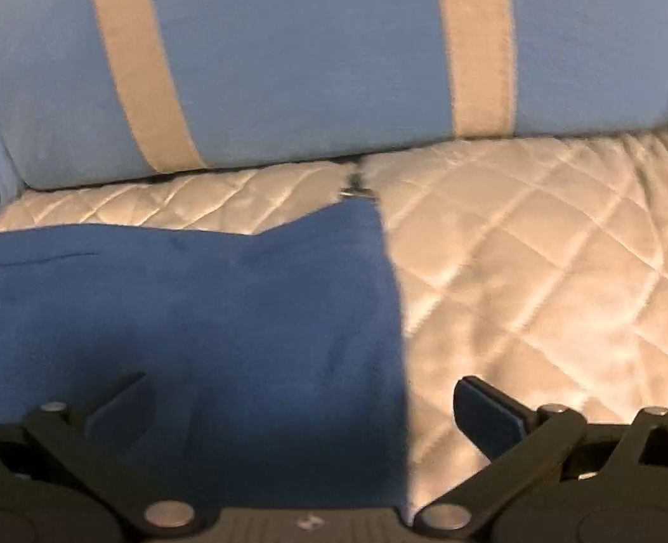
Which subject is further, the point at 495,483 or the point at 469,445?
the point at 469,445

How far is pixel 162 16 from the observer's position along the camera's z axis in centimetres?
25.4

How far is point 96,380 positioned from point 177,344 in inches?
1.80

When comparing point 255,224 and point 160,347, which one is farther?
point 255,224

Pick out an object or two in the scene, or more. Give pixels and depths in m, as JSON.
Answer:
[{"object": "quilt", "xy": [595, 243], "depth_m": 0.229}]

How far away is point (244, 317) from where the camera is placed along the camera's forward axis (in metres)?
0.217

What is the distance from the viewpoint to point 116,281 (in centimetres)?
24.6

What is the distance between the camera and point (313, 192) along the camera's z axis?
302mm

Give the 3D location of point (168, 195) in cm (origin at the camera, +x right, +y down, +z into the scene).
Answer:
(-12.8, -5.9, 34.5)

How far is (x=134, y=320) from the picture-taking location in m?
0.227

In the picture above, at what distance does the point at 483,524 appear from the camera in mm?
57

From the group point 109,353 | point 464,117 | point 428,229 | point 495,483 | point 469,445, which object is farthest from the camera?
point 464,117

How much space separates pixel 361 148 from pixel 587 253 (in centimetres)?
16.3

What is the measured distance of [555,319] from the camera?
0.205 metres

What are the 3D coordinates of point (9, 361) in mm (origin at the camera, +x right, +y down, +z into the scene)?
(-182, 52, 216)

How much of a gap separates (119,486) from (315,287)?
0.160 m

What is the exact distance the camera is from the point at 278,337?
0.677ft

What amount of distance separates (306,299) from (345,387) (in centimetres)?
4.8
